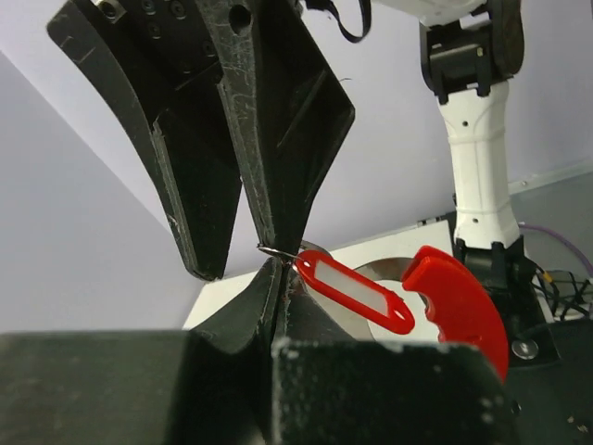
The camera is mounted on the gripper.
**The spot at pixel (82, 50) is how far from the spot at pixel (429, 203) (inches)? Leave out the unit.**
30.0

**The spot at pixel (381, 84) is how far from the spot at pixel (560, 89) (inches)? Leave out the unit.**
11.7

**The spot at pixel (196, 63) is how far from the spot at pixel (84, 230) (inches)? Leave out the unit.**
31.7

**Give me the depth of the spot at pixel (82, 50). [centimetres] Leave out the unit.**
14.4

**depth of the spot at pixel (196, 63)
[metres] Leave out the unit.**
0.152

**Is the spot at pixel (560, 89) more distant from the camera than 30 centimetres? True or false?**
True

